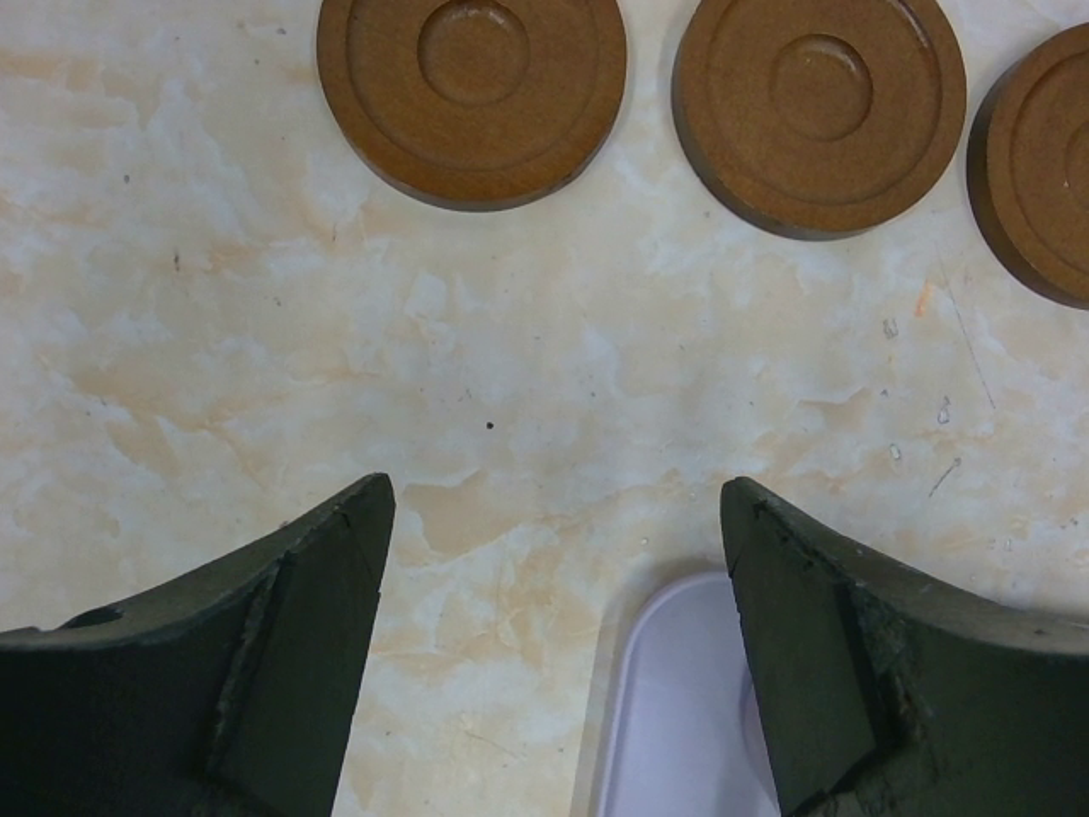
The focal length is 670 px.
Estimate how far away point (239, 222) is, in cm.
23.7
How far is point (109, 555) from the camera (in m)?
0.231
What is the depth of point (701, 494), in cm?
24.6
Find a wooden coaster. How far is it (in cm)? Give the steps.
Pixel: (478, 102)
Edges: (330, 105), (618, 105)
Apparent span = 618 - 330 = 288 px
True span ≈ 10.1 cm
Distance = focal length × true span / apparent span = 670 × 10.1 / 288 = 23.5 cm
